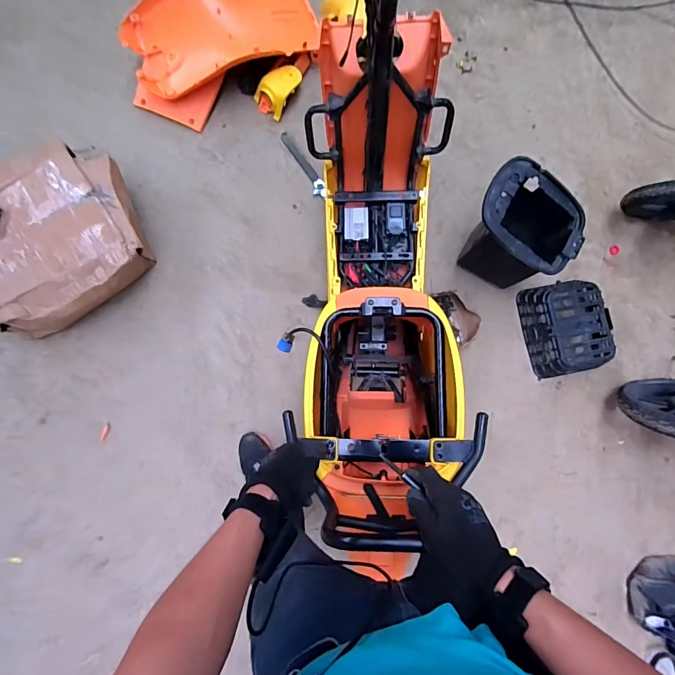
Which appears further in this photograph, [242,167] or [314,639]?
[242,167]

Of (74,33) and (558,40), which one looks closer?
(74,33)

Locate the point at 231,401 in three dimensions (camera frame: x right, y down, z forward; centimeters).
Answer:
(-32.7, 19.8, 119.7)

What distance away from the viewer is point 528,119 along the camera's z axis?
1455 millimetres

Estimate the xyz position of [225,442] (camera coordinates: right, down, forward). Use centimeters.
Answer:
(-34.3, 32.1, 118.6)

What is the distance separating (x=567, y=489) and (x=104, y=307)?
1590 millimetres

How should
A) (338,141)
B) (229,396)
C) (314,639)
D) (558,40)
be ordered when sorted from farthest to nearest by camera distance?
(558,40) → (229,396) → (338,141) → (314,639)

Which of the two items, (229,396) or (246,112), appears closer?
(229,396)

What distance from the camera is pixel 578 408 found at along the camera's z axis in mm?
1336

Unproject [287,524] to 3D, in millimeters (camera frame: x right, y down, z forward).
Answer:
(-59, 223, 462)

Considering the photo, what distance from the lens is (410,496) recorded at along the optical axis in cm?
48.2

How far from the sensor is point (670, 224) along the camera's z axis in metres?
1.448

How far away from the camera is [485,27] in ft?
4.894

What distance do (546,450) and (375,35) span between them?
50.42 inches

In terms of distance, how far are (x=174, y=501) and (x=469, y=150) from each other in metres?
1.530

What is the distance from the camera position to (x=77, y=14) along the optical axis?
51.57 inches

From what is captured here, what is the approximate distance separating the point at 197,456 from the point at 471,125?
147.6 centimetres

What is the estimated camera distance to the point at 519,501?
127.4 cm

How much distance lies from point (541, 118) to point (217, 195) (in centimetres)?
122.1

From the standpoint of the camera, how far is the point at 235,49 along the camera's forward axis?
1.252 meters

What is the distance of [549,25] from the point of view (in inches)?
60.03

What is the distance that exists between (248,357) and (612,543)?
1.353 meters

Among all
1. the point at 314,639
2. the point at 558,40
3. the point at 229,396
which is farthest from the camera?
the point at 558,40
